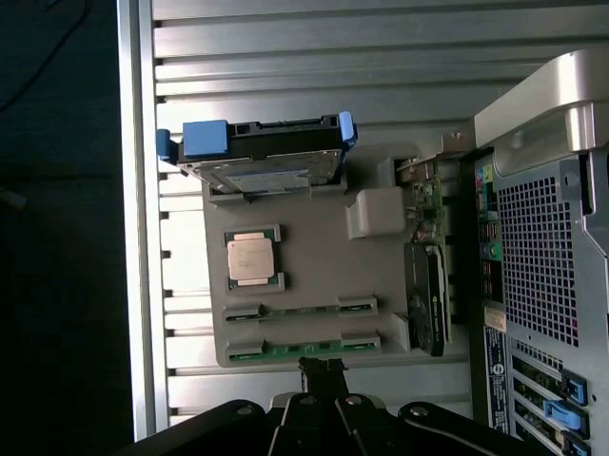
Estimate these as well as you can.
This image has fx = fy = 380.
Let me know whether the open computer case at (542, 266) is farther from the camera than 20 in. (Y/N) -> N
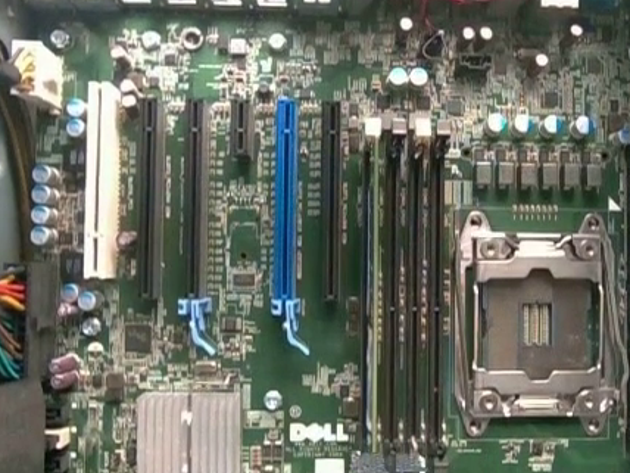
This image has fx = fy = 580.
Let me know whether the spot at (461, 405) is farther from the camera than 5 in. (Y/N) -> Y
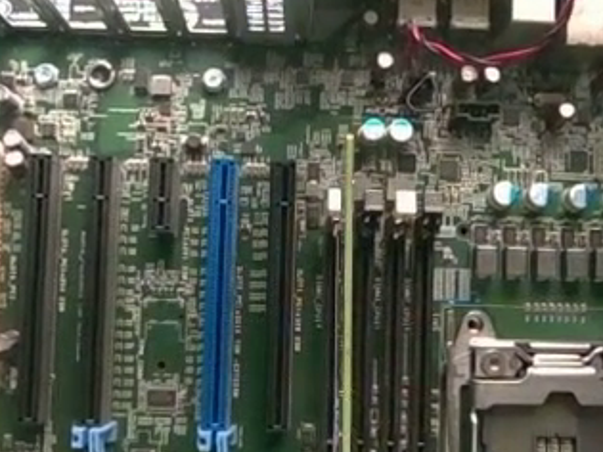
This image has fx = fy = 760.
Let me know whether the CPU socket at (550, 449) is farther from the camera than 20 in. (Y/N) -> N
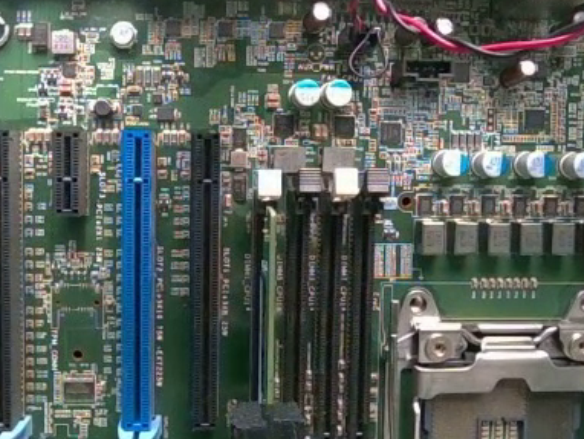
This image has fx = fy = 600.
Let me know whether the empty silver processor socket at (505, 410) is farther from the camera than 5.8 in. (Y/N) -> Y
